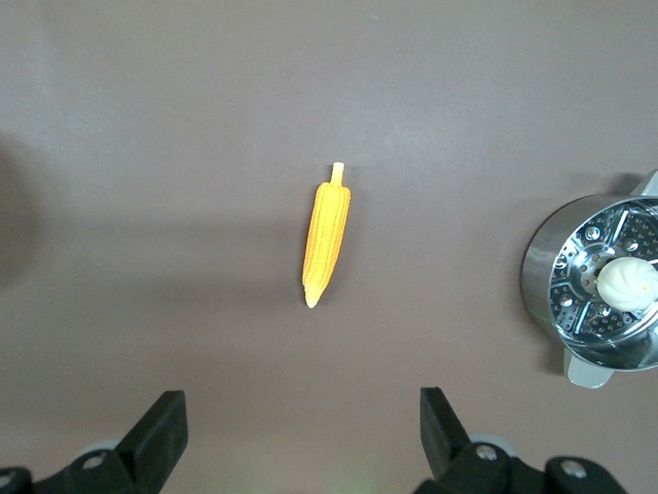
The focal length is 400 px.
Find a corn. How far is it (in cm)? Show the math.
Pixel: (325, 247)
Edge pixels: (311, 308), (340, 162)
Apparent size = sqrt((340 - 311)^2 + (308 - 162)^2) = 149 px
True size: about 21.0 cm
Depth = focal length * true size / apparent size = 400 * 21.0 / 149 = 56.4 cm
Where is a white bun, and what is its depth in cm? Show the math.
Pixel: (628, 281)
Edge pixels: (627, 257), (627, 311)
Apparent size = 311 - 257 = 54 px
True size: about 7.8 cm
Depth = focal length * true size / apparent size = 400 * 7.8 / 54 = 57.8 cm
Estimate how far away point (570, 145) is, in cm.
55.9
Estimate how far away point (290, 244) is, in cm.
58.7
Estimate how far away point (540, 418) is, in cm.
64.1
